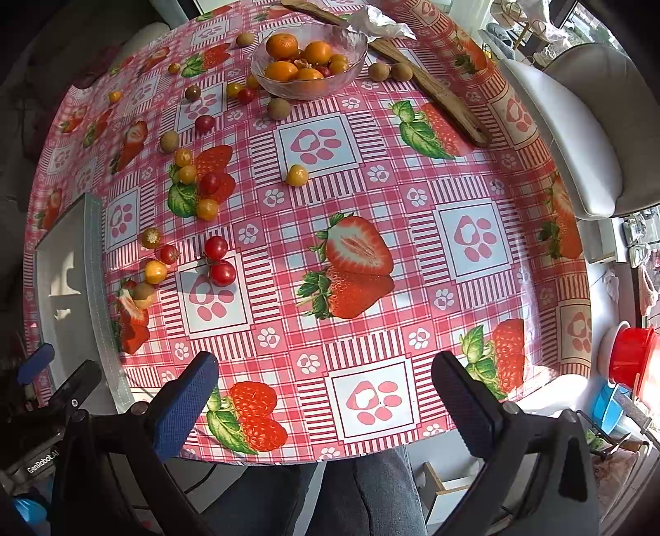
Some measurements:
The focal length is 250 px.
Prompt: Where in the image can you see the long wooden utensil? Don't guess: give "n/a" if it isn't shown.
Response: (x=433, y=88)

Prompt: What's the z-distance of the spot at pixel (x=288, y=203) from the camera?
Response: Around 22.2cm

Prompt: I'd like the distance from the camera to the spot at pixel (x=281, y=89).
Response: Around 19.5cm

